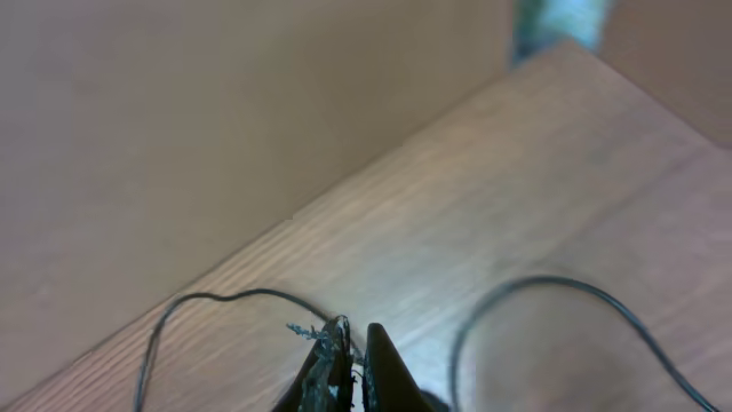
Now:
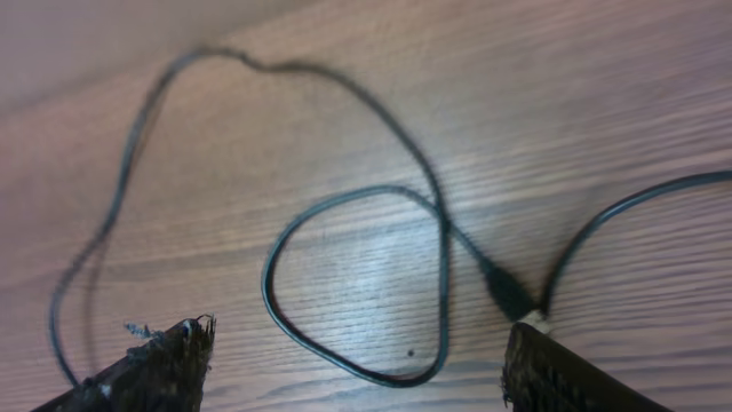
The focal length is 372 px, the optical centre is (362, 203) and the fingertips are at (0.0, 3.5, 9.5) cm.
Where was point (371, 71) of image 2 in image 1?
[297, 280]
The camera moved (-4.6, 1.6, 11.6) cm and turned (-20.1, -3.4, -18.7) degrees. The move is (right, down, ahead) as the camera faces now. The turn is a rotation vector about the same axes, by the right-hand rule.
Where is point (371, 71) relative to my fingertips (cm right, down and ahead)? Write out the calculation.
In image 1: (297, 280)
Lens distortion: small
Corrected for the turn = (297, 280) rotated by (20.1, 3.4, 18.7) degrees = (320, 129)
Parallax in y = 129 - 71 = 58 px
Pixels from centre = 129 - 203 = -74 px
Depth = (focal length × move down - pixels from centre × move ahead) / parallax = (372 × 1.6 - (-74) × 11.6) / 58 = (595.2 - (-858.4)) / 58 = 1453.6 / 58 = 25.1 cm
Right of the camera = (x - centre x) × depth / focal length = (371 - 362) × 25.1 / 372 = 0.6 cm
Down from the camera = (y - centre y) × depth / focal length = (71 - 203) × 25.1 / 372 = -8.9 cm
From the fingertips = (right, down, depth) - fingertips = (0.6, -8.9, 25.1) - (0.0, 3.5, 9.5) = (0.6, -12.4, 15.6) cm
Between the fingers? no
